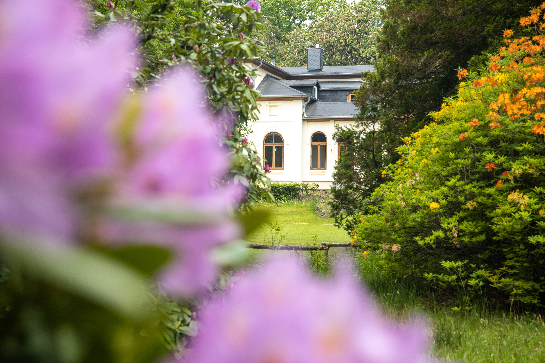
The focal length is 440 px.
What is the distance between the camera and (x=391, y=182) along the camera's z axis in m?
6.10

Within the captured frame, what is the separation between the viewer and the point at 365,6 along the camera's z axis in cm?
3594

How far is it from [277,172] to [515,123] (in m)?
19.0

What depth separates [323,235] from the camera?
40.5ft

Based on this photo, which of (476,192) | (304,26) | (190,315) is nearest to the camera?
(190,315)

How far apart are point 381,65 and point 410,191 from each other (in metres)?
4.74

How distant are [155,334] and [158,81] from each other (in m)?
2.43

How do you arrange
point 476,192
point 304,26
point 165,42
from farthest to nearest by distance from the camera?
point 304,26 > point 476,192 > point 165,42

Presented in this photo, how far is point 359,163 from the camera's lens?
30.2 feet

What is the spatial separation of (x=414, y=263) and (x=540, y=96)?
240cm

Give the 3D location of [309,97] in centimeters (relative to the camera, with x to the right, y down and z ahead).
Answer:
(204, -465, 2398)

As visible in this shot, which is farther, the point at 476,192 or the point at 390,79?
the point at 390,79

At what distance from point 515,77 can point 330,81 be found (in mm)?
25162

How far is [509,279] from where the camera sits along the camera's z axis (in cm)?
451

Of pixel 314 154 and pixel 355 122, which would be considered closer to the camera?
pixel 355 122

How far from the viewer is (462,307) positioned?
16.2 feet

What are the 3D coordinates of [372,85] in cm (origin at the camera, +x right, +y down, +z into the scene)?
(215, -206, 934)

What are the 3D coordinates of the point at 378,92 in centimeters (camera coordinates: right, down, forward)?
(226, -190, 931)

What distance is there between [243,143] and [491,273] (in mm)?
3640

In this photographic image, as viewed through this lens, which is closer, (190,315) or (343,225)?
(190,315)

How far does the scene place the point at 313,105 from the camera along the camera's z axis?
25.3 meters

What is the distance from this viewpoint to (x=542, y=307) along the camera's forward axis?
4859 mm

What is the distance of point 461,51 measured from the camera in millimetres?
8648
